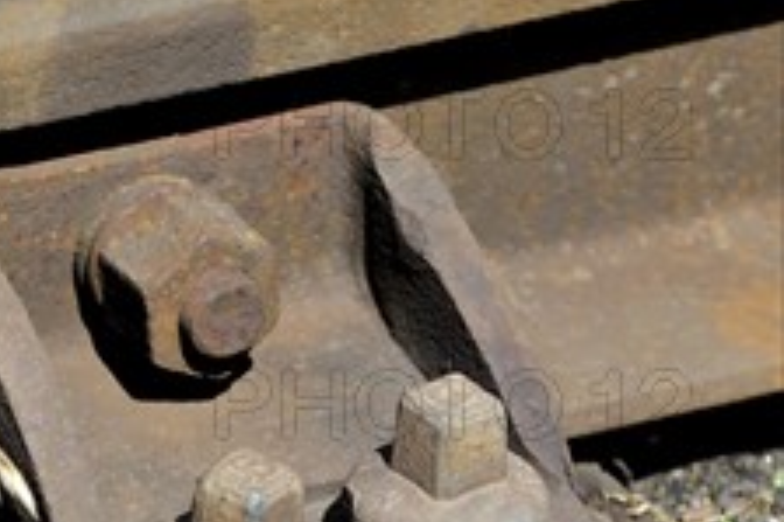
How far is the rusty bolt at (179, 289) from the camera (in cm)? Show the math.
Opposite edges: (106, 201), (258, 348)
Physical size ≈ 20.1 cm
Apparent size = sqrt((258 - 106)^2 + (348 - 201)^2) = 211 px
Focal length ≈ 3340 px
Distance from the camera = focal length * physical size / apparent size = 3340 * 20.1 / 211 = 318.2 cm
